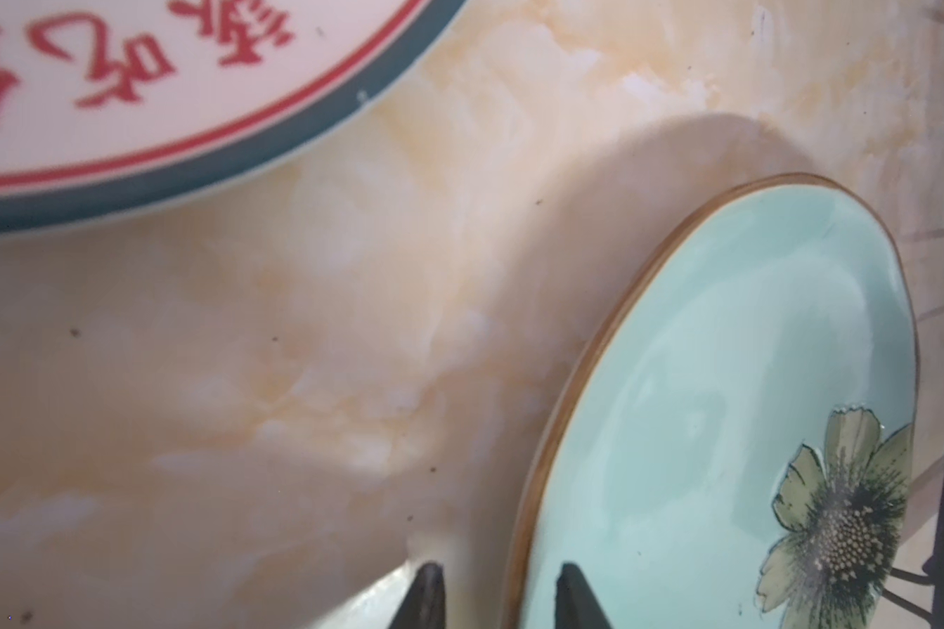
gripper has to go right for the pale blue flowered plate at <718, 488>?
Yep.

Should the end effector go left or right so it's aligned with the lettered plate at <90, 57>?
left

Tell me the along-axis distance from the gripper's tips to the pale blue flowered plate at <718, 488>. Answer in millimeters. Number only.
49

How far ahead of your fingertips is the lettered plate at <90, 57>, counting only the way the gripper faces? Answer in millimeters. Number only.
6

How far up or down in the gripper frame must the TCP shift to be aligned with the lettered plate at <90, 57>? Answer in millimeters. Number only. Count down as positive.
-89

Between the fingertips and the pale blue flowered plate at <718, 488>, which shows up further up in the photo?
The pale blue flowered plate at <718, 488>.

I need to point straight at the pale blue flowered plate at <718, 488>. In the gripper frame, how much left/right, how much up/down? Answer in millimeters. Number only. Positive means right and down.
(72, 23)

